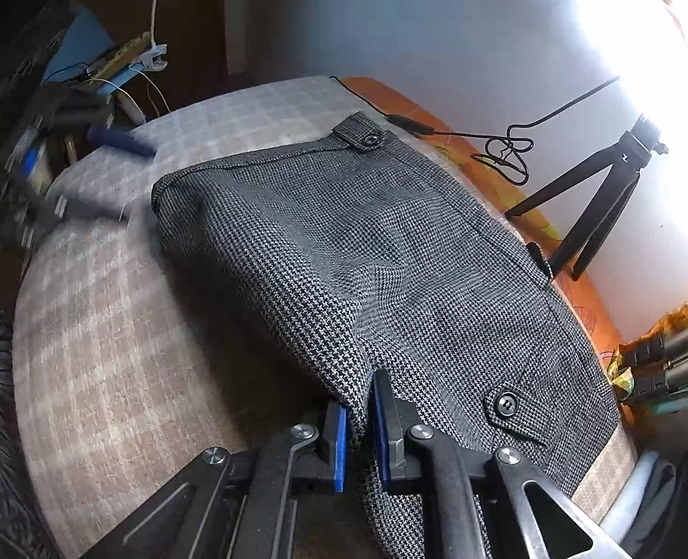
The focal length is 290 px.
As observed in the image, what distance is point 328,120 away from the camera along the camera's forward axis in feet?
1.110

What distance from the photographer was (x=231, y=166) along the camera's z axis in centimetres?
22.6

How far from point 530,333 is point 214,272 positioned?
0.211 m

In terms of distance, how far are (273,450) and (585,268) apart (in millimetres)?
343

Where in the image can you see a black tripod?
(600, 200)

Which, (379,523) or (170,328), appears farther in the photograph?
(170,328)

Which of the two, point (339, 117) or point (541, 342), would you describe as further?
point (339, 117)

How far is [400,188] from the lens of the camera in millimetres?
232

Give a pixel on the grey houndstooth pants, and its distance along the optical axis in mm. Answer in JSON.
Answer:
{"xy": [389, 266], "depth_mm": 191}

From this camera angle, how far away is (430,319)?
175 millimetres

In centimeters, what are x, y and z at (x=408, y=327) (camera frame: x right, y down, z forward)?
(4.0, 3.0, 17.1)

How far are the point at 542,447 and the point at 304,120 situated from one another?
0.419 meters

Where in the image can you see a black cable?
[502, 149]

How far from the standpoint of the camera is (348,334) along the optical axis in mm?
111

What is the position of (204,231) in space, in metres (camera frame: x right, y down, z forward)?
(-0.081, -0.029, 0.152)

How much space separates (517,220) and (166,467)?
399 millimetres

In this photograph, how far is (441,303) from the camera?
18.1 cm

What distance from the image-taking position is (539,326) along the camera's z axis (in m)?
0.173

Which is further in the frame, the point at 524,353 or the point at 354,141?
the point at 354,141

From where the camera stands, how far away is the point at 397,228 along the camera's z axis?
0.684ft
